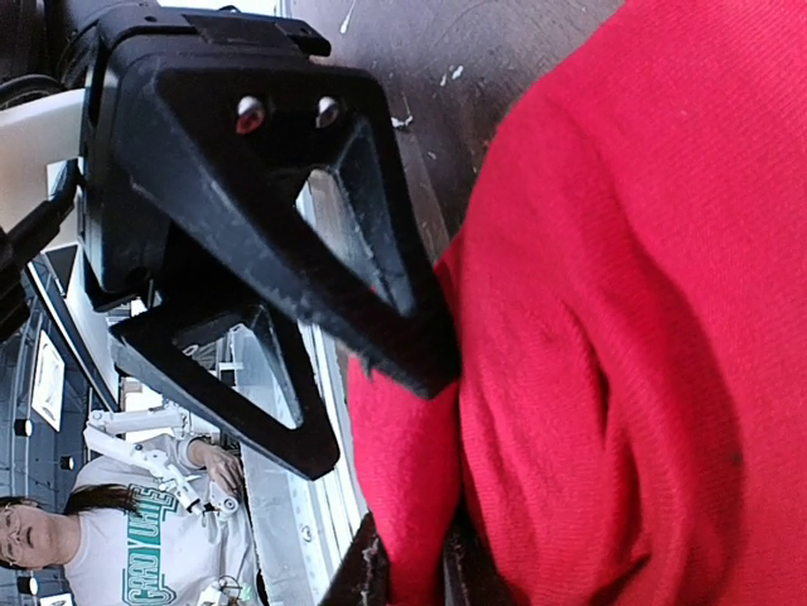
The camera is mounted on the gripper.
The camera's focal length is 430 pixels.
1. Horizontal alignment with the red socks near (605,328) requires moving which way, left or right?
right
